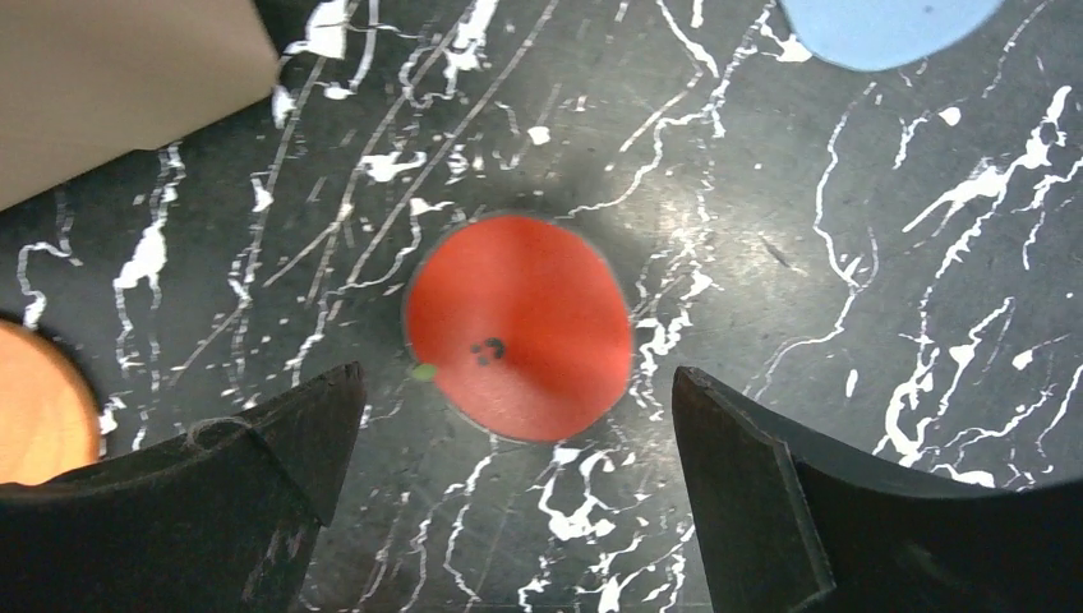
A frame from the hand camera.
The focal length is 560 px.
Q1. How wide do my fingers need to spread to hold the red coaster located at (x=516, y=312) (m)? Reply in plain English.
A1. The true width of the red coaster located at (x=516, y=312) is 0.077 m.

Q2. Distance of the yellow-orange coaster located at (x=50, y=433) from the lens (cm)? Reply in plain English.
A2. The z-distance from the camera to the yellow-orange coaster located at (x=50, y=433) is 21.6 cm.

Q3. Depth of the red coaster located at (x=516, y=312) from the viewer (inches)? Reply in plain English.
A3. The z-distance from the camera to the red coaster located at (x=516, y=312) is 7.9 in.

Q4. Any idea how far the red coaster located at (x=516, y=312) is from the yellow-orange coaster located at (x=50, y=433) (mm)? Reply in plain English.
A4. The distance from the red coaster located at (x=516, y=312) to the yellow-orange coaster located at (x=50, y=433) is 191 mm.

